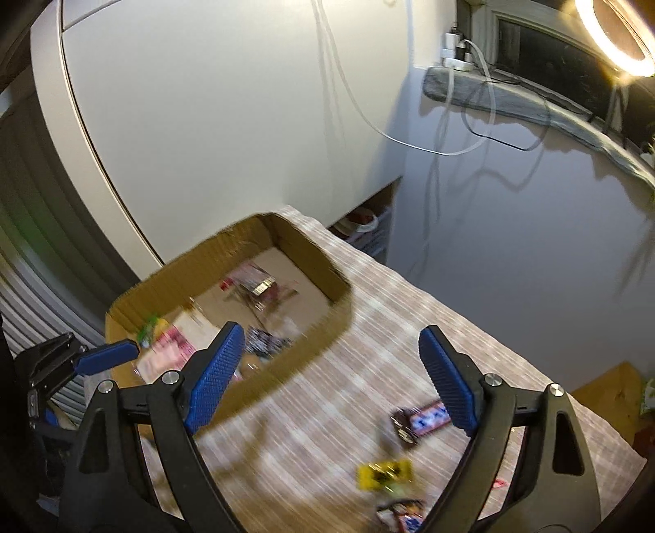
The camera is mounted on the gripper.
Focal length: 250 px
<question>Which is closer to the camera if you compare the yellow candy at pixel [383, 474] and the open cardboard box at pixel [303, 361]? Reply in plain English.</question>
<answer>The yellow candy is nearer.</answer>
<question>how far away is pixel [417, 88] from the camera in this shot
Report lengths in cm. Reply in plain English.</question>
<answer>Somewhere near 47.5 centimeters.</answer>
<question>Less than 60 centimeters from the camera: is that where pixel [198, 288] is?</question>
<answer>Yes.</answer>
